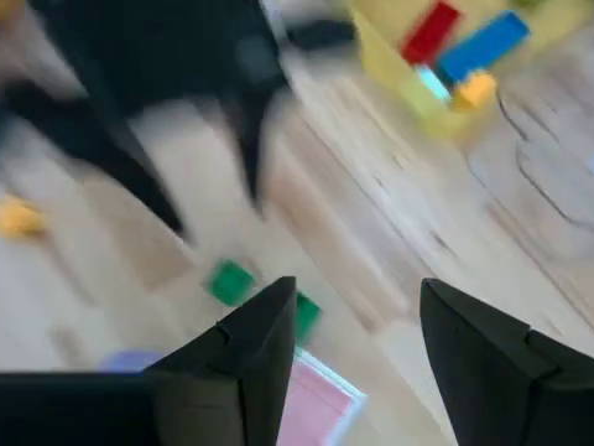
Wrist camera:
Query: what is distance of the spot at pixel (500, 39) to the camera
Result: The spot at pixel (500, 39) sits about 38.0 cm away.
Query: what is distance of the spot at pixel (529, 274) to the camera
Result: The spot at pixel (529, 274) sits about 34.4 cm away.
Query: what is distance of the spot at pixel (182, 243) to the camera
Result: The spot at pixel (182, 243) sits about 37.3 cm away.
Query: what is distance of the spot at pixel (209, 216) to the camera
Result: The spot at pixel (209, 216) sits about 37.7 cm away.
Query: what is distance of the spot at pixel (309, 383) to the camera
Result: The spot at pixel (309, 383) sits about 32.1 cm away.
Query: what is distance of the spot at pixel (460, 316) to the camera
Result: The spot at pixel (460, 316) sits about 7.9 cm away.
